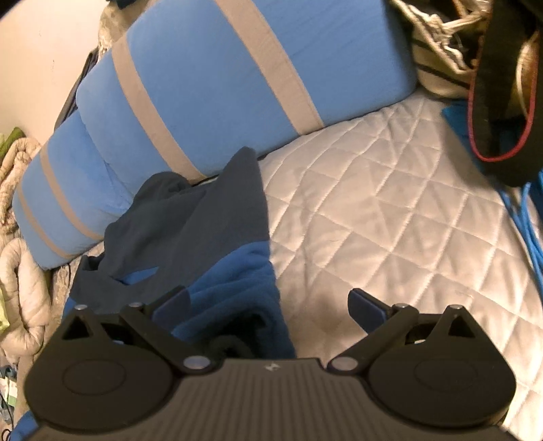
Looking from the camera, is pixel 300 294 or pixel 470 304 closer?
pixel 470 304

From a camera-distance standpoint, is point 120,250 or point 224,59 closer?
point 224,59

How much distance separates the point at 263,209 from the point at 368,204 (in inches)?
4.25

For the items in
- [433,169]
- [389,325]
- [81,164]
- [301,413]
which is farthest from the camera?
[81,164]

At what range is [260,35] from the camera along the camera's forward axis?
25.2cm

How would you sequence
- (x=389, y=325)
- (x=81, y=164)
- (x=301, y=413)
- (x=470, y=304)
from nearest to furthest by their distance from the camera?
(x=301, y=413) < (x=389, y=325) < (x=470, y=304) < (x=81, y=164)

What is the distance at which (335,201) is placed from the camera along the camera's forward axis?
252mm

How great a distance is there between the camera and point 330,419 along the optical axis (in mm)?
38

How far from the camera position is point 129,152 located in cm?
39.4

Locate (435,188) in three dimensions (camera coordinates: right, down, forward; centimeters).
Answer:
(15.8, -4.0, 20.5)

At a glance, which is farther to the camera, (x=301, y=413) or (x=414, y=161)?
(x=414, y=161)

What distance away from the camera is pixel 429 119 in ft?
0.80

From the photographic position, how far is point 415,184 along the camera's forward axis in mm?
219

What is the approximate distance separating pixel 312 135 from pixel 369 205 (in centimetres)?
15.5

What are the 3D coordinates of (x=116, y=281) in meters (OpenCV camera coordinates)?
(-0.240, 0.079, 0.331)

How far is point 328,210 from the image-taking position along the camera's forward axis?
250mm

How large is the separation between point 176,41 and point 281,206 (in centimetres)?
28.3

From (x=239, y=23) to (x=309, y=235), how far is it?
0.28 meters

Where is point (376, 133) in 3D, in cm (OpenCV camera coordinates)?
(13.1, -12.2, 28.3)

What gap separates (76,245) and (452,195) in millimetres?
826

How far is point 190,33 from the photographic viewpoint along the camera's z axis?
0.848ft

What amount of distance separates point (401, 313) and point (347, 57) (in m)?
0.31

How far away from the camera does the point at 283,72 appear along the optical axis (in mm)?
282
